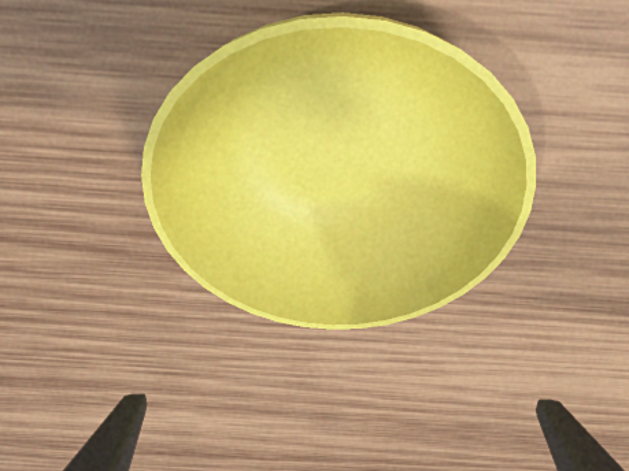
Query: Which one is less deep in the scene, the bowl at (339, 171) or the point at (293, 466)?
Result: bowl at (339, 171)
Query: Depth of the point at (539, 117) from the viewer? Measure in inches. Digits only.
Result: 9.1
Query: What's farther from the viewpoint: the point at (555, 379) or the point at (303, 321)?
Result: point at (555, 379)
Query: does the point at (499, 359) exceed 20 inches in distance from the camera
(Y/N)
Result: N
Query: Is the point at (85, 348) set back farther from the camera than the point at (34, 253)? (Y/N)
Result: Y
